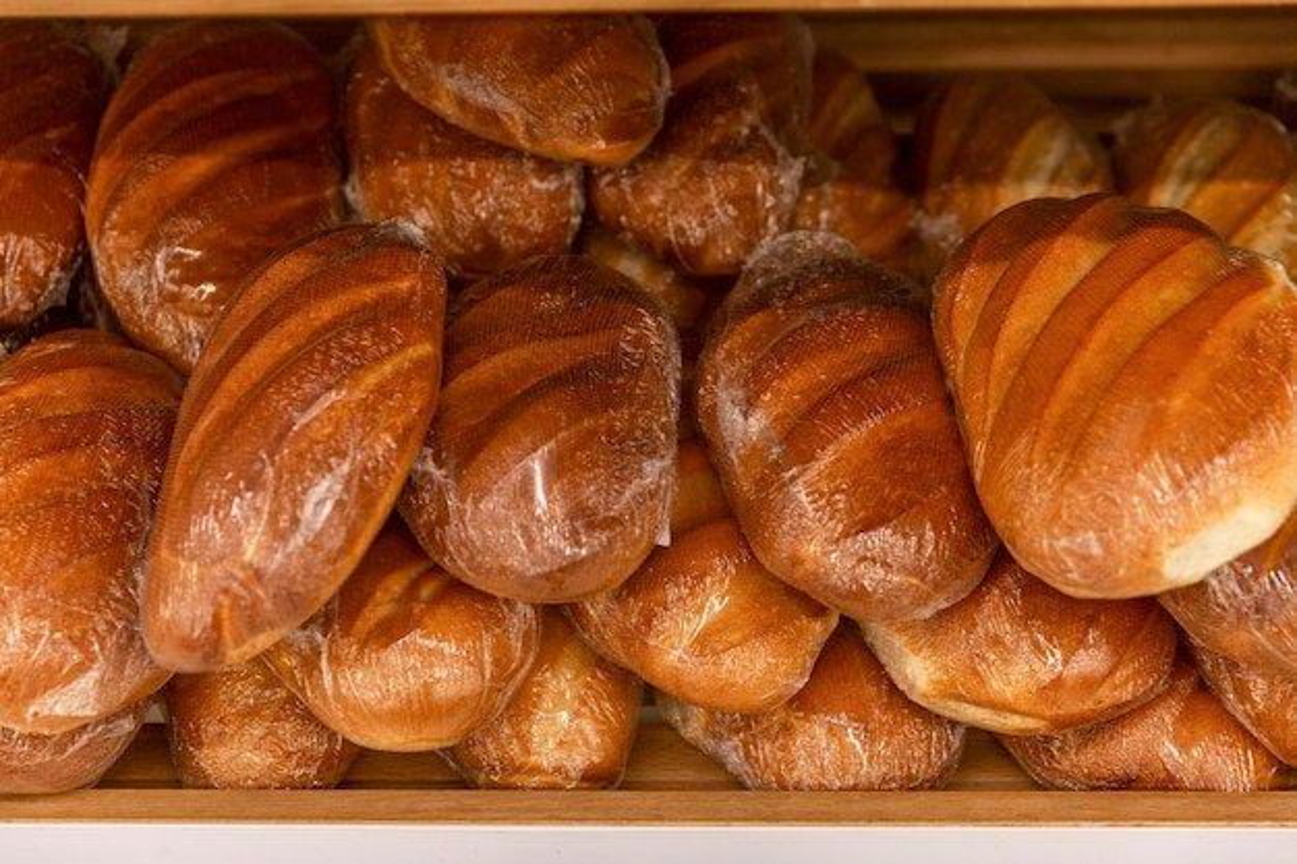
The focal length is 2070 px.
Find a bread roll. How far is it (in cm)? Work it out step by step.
Pixel: (293, 442)
Opposite edges: (181, 670), (396, 222)
Span in pixels = sqrt((396 - 181)^2 + (670 - 222)^2) = 497 px
True span ≈ 22.0 cm
Distance = focal length * true span / span in pixels = 2070 * 22.0 / 497 = 91.6 cm
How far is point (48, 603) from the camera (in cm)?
95.5
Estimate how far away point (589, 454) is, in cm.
95.2
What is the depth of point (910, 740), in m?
1.05
